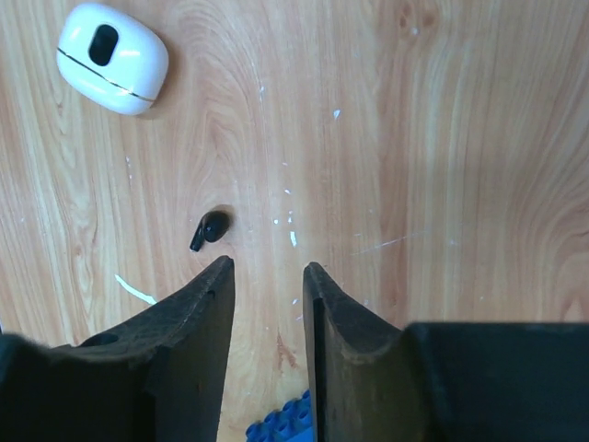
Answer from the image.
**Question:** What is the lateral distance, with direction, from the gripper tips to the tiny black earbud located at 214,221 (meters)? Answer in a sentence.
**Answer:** The side-to-side move that centers the gripper on the tiny black earbud located at 214,221 is 0.032 meters left.

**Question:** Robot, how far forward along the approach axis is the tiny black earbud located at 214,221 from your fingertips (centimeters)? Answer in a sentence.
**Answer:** Counting only the direction the gripper points, the tiny black earbud located at 214,221 is ahead of the jaw tips by 5.7 centimeters.

